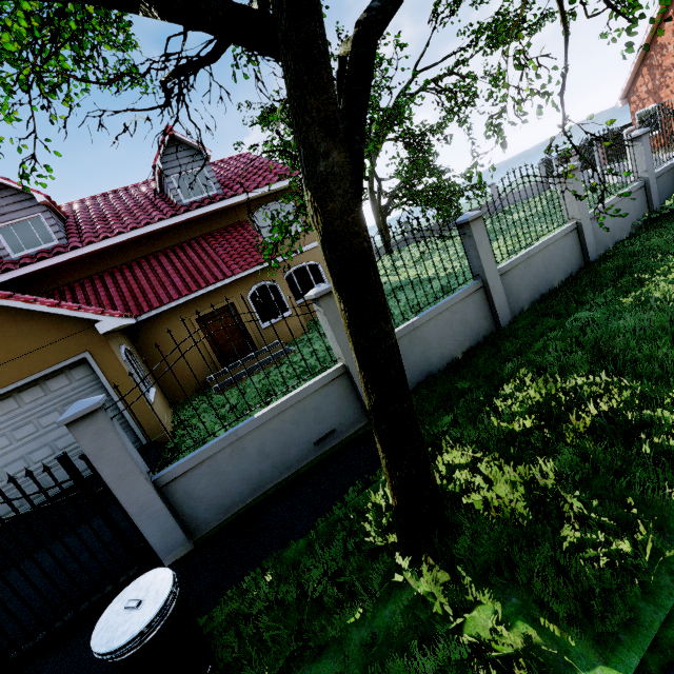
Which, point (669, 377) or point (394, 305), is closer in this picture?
point (669, 377)

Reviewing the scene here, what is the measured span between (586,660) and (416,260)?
19.7 meters

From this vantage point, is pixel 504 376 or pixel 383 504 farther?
pixel 504 376

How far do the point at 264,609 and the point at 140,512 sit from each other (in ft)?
7.10

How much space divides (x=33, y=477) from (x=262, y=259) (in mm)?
10131

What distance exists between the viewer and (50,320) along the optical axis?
7.34 meters

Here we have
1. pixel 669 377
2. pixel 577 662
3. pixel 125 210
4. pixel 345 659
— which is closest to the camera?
pixel 577 662

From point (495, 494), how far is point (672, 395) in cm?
253

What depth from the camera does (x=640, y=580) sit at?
2.53 meters

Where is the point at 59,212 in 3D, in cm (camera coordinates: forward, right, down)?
(1302, -1072, -482)

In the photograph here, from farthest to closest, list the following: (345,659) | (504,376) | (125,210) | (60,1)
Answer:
(125,210) → (504,376) → (60,1) → (345,659)

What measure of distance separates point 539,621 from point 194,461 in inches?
167

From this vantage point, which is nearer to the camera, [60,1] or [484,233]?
[60,1]

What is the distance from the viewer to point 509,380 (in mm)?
5281

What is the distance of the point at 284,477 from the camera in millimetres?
5461

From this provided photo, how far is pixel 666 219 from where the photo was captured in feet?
31.3

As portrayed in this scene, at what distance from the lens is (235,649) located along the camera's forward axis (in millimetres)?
3201

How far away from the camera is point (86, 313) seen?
24.2 feet

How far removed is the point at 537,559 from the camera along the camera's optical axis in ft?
9.38

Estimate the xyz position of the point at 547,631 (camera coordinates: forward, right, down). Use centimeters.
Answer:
(247, 154, 216)

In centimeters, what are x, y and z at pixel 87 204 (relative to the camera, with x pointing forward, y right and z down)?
(1512, -1118, -593)

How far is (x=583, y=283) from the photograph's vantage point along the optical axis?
7586 mm

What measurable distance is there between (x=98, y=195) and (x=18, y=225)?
5.42 meters
